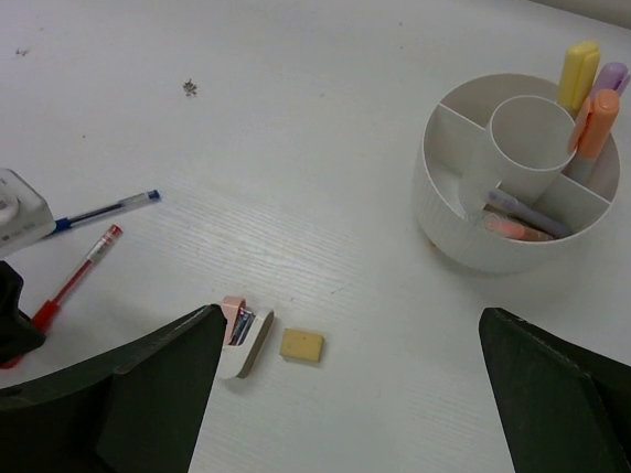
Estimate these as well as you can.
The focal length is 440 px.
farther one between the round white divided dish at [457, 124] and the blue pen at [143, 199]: the blue pen
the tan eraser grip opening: 0.9 inches
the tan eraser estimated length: 1.3 inches
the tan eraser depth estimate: 13.9 inches
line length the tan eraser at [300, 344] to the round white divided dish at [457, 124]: 8.3 inches
